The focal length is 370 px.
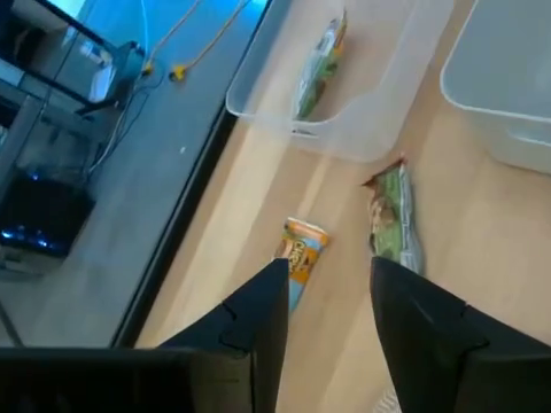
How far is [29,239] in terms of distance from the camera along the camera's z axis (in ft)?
8.136

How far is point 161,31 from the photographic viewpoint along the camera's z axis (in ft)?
9.938

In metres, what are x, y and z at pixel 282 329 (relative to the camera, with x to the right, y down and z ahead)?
(0.002, 0.029, 0.088)

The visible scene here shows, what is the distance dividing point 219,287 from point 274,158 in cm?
13.9

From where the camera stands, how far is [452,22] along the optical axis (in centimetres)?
31.4

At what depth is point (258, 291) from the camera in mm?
81

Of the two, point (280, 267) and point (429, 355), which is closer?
point (429, 355)

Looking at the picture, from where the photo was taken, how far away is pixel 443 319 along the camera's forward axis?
0.214ft

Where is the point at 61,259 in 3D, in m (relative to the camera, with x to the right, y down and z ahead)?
(-1.443, 0.361, 2.552)

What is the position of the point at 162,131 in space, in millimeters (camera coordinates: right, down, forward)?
(-711, -474, 2380)

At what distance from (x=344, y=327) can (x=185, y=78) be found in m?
2.485

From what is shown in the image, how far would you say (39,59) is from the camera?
3454 mm

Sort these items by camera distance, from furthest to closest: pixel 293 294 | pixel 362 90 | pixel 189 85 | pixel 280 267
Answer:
pixel 189 85 → pixel 362 90 → pixel 293 294 → pixel 280 267

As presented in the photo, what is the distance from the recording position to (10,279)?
9.412 ft

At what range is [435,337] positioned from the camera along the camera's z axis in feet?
0.211

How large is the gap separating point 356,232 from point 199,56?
8.076 ft

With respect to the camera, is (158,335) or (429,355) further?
(158,335)

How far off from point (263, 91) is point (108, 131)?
2806 millimetres

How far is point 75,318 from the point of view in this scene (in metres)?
2.154

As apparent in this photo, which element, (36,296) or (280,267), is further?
(36,296)

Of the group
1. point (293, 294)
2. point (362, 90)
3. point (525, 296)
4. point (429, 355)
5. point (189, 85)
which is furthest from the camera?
point (189, 85)

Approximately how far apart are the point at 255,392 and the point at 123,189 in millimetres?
2527

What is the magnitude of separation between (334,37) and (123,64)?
121.32 inches
